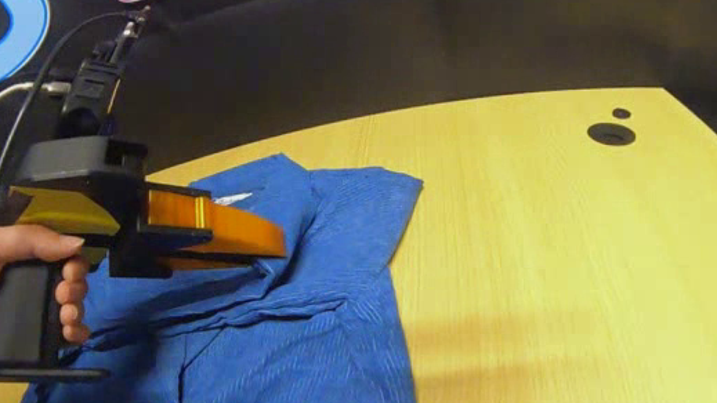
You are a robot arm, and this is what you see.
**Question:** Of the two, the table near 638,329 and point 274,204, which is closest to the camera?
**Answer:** table near 638,329

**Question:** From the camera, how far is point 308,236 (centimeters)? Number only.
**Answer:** 41.4

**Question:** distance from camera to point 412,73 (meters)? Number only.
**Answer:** 0.578

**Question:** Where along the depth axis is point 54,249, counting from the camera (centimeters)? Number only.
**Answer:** 21.0

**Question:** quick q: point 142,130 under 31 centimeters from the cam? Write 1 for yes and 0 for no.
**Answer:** 0

